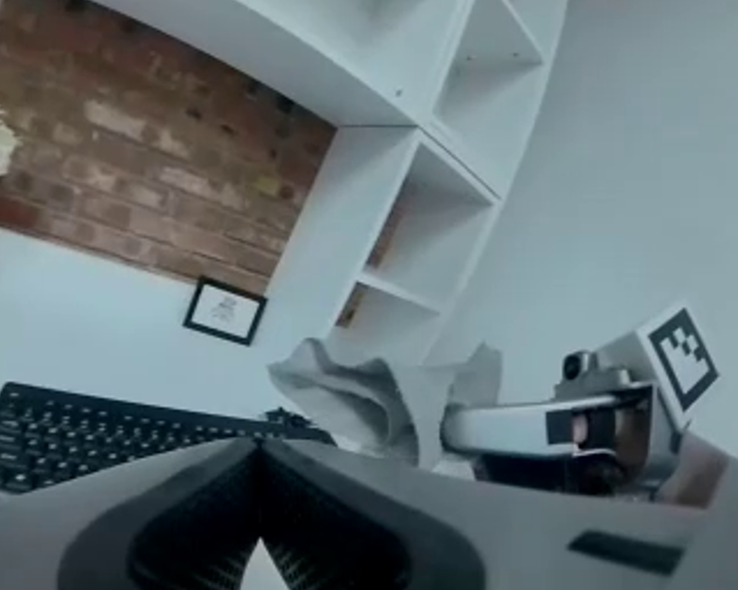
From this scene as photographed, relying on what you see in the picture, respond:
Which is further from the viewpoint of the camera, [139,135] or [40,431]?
[139,135]

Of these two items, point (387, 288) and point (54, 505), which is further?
point (387, 288)

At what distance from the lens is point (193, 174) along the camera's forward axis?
615mm

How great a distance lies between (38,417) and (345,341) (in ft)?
2.418

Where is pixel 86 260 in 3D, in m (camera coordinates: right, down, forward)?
(-0.491, -0.057, 0.480)

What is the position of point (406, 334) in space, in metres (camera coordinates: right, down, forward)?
(0.084, 0.088, 0.810)

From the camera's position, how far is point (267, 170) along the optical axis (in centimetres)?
71.1

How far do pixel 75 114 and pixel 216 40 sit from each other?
0.302m

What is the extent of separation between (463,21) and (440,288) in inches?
19.95

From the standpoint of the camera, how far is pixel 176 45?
491mm

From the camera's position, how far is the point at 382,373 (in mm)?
223

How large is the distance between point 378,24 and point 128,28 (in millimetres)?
497

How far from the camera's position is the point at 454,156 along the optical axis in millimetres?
600

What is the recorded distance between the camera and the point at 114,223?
55.1 centimetres

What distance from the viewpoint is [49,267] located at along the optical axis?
1.437ft

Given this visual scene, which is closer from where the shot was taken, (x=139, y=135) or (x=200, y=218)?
(x=139, y=135)

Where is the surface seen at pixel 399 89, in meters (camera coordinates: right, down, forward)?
(0.067, -0.345, 0.555)

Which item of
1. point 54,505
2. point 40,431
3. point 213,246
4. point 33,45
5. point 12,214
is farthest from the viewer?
point 213,246

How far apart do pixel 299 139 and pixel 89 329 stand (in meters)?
0.584

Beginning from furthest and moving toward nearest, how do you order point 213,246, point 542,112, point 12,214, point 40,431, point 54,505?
point 542,112 → point 213,246 → point 12,214 → point 40,431 → point 54,505

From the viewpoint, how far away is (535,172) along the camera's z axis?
1.050 m

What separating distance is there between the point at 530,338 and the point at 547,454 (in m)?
0.849

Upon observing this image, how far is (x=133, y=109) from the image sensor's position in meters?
0.491
